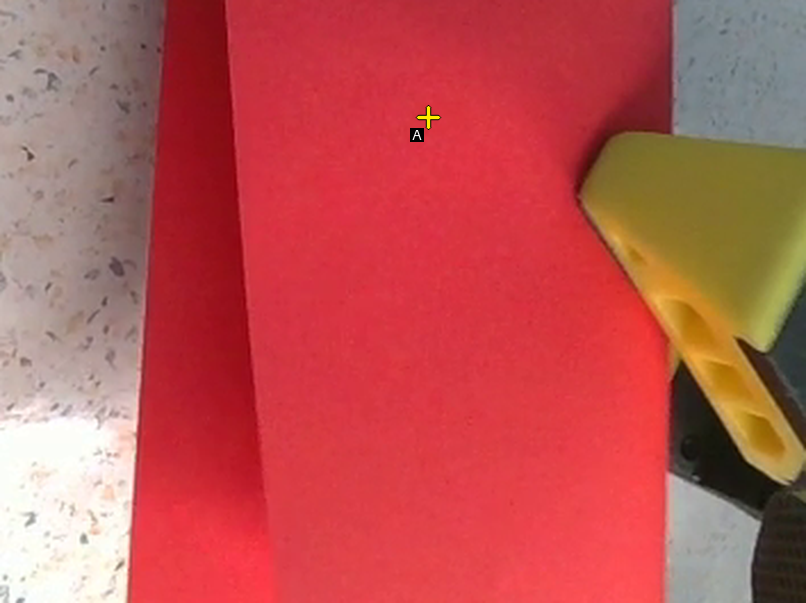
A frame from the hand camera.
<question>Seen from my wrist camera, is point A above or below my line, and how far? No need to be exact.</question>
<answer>up by 1 inch</answer>
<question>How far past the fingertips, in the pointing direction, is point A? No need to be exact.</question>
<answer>2 inches</answer>
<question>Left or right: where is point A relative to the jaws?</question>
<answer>right</answer>
